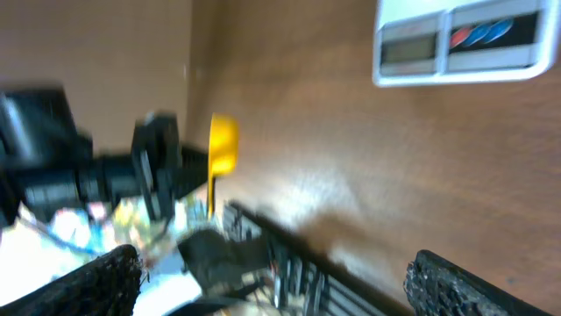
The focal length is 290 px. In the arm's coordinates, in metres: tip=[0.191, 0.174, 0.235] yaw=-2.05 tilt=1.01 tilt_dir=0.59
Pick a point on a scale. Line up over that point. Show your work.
Scale: pixel (449, 40)
Where the gripper would land: (515, 198)
Error right in the image ≈ -0.045 m
Error up in the image ≈ 0.143 m
Image right, in the arm's axes = (cos(yaw), sin(yaw)) = (cos(-2.05), sin(-2.05)) = (-0.461, -0.887)
Image up, in the arm's axes = (-sin(yaw), cos(yaw)) = (0.887, -0.461)
Move = error right × image right + error up × image up = -0.045 × (-0.461, -0.887) + 0.143 × (0.887, -0.461) = (0.148, -0.026) m
Target = tip + move = (0.191, 0.174) + (0.148, -0.026) = (0.339, 0.148) m
Distance to move = √(0.148² + (-0.026)²) = 0.150 m
Already lined up (within 0.02 m)? 0.150 ≥ 0.02, so no
